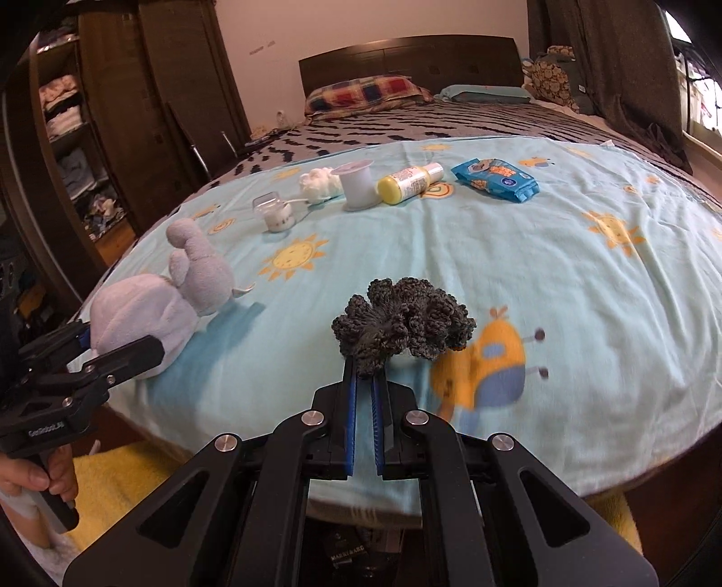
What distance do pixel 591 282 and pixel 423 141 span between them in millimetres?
454

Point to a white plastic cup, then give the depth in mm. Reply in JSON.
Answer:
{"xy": [359, 185], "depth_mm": 271}

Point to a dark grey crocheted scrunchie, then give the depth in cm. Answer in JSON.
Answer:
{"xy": [402, 325], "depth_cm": 11.2}

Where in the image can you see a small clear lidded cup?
[275,215]

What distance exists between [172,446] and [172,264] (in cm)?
14.1

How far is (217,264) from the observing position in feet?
0.486

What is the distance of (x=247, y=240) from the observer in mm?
291

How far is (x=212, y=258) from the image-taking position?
14.6 cm

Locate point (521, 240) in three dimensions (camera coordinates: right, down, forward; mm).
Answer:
(114, -40, 170)

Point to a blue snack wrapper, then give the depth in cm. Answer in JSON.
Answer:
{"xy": [497, 179], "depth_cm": 22.6}

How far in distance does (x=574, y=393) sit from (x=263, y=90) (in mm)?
2270

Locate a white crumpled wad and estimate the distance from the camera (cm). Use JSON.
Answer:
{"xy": [318, 181], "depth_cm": 30.7}

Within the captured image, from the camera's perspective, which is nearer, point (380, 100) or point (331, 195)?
point (331, 195)

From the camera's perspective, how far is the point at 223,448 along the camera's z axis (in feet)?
0.203

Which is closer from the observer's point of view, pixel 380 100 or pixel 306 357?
pixel 306 357

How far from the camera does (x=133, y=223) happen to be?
98.9 cm

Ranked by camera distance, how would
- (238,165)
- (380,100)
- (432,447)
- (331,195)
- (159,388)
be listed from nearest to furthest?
(432,447) < (159,388) < (331,195) < (238,165) < (380,100)

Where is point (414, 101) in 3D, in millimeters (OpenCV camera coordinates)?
(279, -1005, 1150)

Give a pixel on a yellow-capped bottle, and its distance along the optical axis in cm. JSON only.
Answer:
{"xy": [409, 183], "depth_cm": 26.2}

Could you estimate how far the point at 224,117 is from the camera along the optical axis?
147.7 cm

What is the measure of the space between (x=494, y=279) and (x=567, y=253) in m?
0.064

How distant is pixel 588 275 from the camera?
0.428 feet

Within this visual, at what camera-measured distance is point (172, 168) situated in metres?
1.159
